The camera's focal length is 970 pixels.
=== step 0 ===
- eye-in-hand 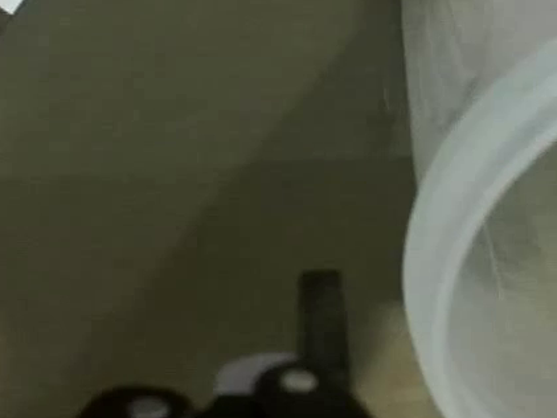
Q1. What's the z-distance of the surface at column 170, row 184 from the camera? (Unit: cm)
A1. 33.8 centimeters

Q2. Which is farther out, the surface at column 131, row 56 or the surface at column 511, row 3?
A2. The surface at column 131, row 56

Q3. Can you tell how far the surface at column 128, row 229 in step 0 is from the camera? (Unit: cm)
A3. 34.7 centimeters

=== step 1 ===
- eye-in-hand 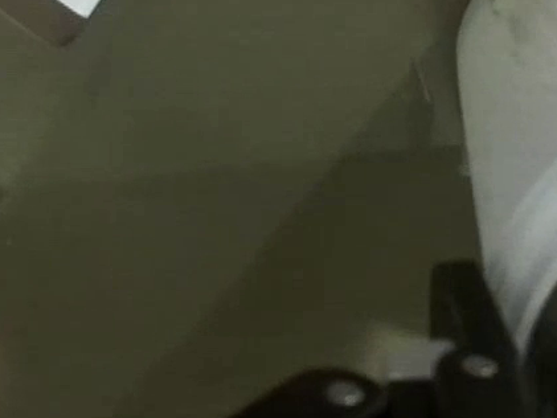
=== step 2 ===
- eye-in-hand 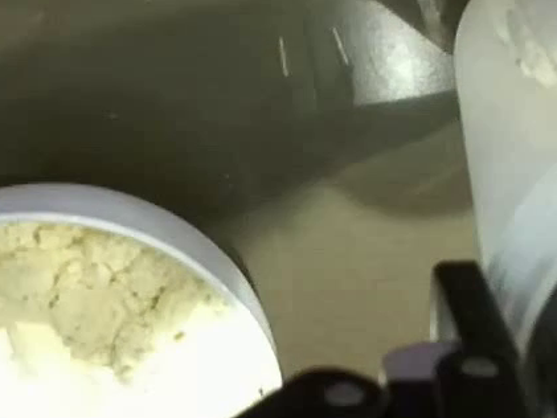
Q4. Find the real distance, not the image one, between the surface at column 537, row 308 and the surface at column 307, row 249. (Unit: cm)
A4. 25.7 centimeters

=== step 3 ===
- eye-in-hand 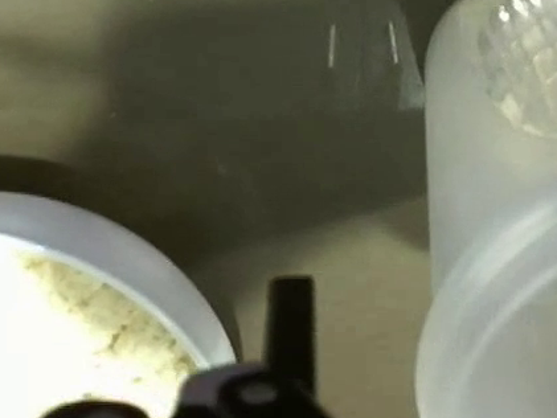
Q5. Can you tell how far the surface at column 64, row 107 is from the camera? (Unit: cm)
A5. 33.9 centimeters

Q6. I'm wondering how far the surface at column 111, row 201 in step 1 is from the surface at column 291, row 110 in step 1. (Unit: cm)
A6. 7.2 centimeters

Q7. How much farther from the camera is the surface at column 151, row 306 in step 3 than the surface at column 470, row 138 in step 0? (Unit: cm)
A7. 15.2 centimeters

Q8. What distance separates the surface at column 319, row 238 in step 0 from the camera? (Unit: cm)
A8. 34.5 centimeters

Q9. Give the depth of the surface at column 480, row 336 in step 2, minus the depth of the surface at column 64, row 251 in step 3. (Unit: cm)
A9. -14.9 centimeters

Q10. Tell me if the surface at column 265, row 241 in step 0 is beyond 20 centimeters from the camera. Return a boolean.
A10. True

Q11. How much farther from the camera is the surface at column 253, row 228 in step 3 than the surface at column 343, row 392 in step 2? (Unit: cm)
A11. 23.5 centimeters

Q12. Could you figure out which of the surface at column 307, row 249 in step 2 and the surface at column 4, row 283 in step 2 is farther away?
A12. The surface at column 307, row 249 in step 2

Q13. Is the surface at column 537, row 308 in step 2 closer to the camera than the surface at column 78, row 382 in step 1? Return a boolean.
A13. True

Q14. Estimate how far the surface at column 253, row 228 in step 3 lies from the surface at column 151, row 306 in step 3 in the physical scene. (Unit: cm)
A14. 7.4 centimeters

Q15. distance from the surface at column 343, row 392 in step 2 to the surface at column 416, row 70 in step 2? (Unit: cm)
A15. 26.9 centimeters

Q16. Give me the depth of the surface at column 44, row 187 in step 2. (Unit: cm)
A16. 34.5 centimeters

